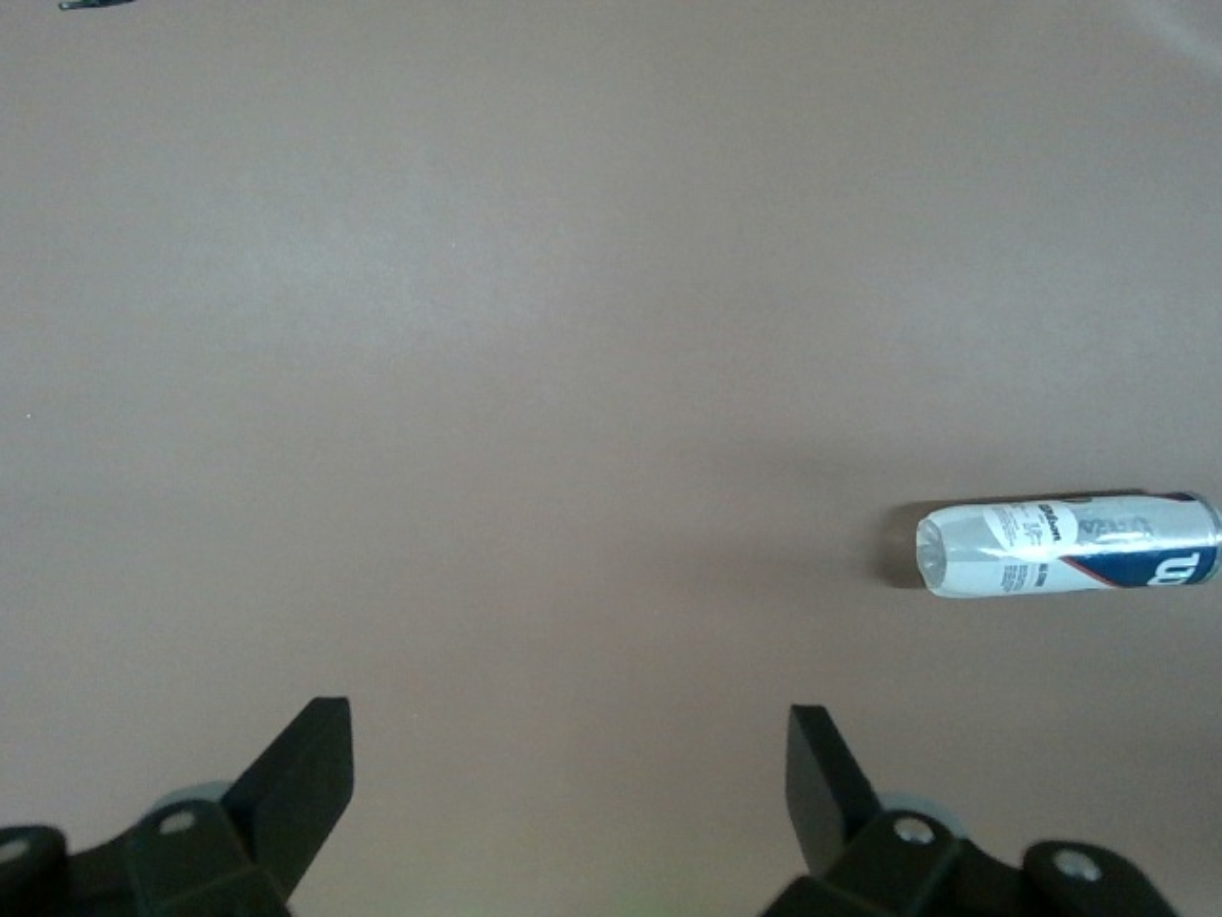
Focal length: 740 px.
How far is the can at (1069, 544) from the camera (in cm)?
58.5
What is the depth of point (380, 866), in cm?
68.2
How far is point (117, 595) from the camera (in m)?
0.643
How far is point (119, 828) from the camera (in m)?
0.675
